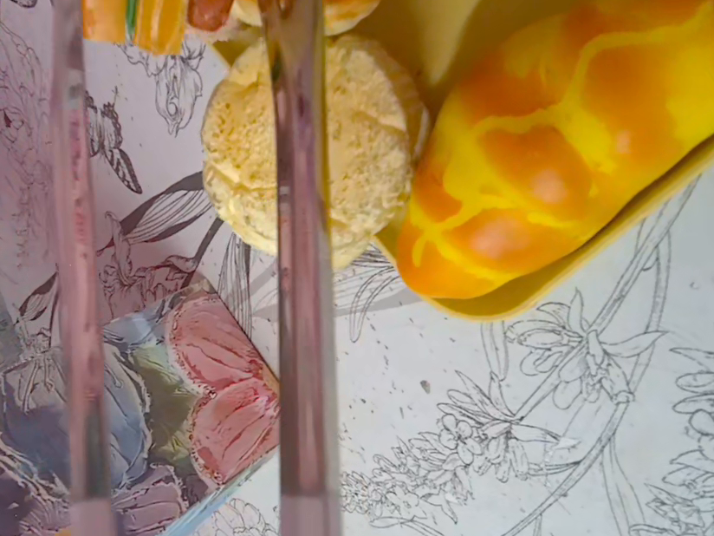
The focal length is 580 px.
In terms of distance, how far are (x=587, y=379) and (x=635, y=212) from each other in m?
0.07

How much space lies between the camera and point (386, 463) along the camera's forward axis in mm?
326

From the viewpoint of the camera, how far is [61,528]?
245mm

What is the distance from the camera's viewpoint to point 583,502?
0.855 feet

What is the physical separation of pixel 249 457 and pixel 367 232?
0.522 feet

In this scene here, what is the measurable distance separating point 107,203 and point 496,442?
31.5cm

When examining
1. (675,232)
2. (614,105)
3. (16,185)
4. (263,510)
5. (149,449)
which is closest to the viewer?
(614,105)

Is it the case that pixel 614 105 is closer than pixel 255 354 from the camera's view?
Yes

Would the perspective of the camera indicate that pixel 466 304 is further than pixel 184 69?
No

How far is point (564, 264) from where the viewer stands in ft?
0.71

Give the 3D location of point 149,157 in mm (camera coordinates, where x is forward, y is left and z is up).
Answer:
(369, 138, 68)

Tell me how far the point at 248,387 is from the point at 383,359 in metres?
0.09

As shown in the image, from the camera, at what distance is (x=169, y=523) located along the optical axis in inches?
10.77

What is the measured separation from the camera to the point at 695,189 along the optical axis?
0.20 m

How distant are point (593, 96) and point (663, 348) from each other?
0.300 ft

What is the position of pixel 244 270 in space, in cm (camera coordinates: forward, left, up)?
(34.7, 7.0, -0.1)

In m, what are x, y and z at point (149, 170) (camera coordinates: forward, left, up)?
(0.374, 0.140, 0.061)

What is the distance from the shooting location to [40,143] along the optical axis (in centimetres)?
46.2

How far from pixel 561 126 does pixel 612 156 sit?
15 mm

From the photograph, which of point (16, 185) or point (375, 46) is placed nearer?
point (375, 46)

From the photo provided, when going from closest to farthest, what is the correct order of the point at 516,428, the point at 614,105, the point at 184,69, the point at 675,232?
1. the point at 614,105
2. the point at 675,232
3. the point at 516,428
4. the point at 184,69

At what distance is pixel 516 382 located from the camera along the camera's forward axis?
26.2 cm

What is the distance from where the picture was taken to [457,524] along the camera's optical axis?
1.010 ft
